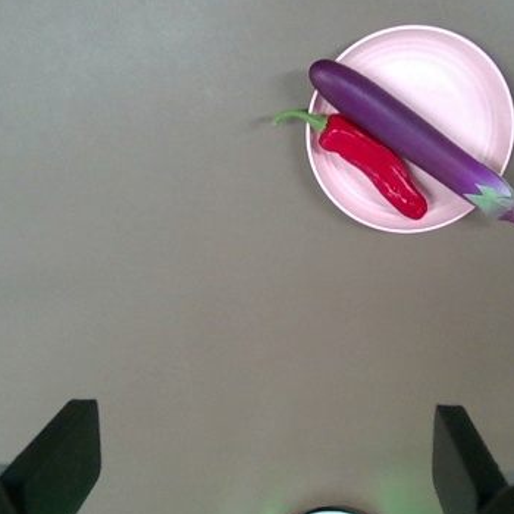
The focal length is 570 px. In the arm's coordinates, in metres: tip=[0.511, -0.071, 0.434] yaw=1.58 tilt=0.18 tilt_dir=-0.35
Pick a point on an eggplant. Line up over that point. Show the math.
Eggplant: pixel (407, 137)
Where the gripper would land: (318, 180)
Offset right in the picture ≈ 0.083 m
Offset up in the picture ≈ 0.045 m
Picture right, in the arm's axes = (cos(yaw), sin(yaw)) = (cos(1.58), sin(1.58)) = (-0.009, 1.000)
Picture up, in the arm's axes = (-sin(yaw), cos(yaw)) = (-1.000, -0.009)
Move = offset right × picture right + offset up × picture up = 0.083 × (-0.009, 1.000) + 0.045 × (-1.000, -0.009) = (-0.046, 0.083) m
New position = tip + move = (0.511, -0.071) + (-0.046, 0.083) = (0.465, 0.012) m
Distance to move = √((-0.046)² + 0.083²) = 0.095 m
Lined up before moving (within 0.02 m)? 0.095 ≥ 0.02, so no
